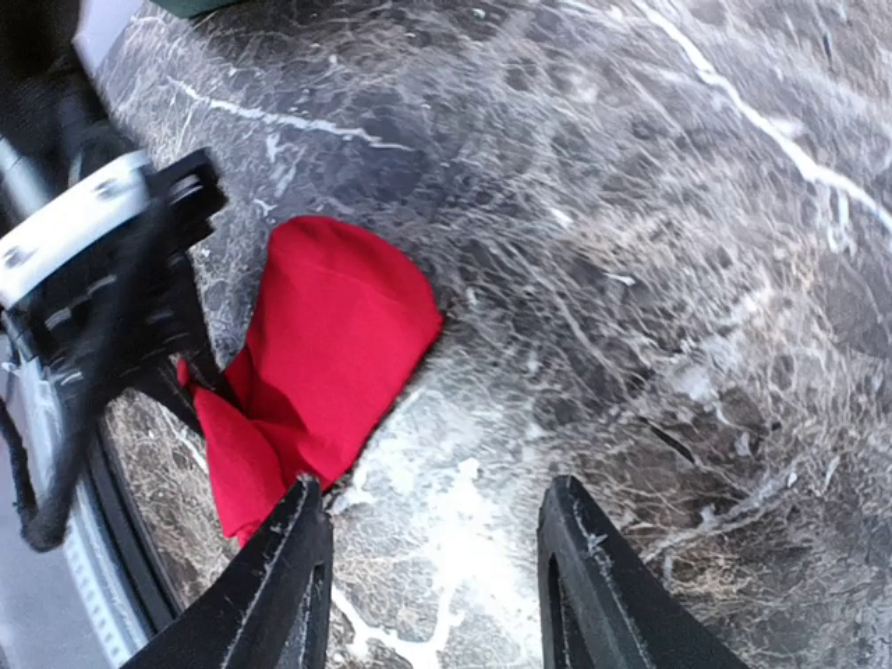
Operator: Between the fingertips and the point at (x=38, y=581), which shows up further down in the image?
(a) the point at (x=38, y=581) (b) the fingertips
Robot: a
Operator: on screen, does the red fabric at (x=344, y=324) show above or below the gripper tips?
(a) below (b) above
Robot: b
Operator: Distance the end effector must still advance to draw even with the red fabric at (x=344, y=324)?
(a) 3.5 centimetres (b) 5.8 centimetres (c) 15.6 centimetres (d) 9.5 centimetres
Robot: d
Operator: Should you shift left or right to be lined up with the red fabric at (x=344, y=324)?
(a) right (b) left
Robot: b
